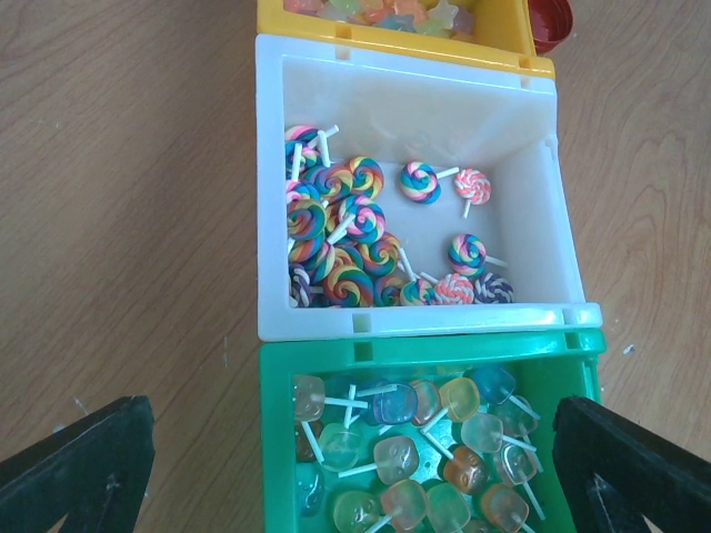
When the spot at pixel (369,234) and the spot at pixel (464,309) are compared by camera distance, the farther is the spot at pixel (369,234).
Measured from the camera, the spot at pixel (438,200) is twenty-six centimetres away.
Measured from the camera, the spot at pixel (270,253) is fifteen centimetres away.
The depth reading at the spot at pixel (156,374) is twenty centimetres.
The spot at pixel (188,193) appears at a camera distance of twenty-three centimetres.
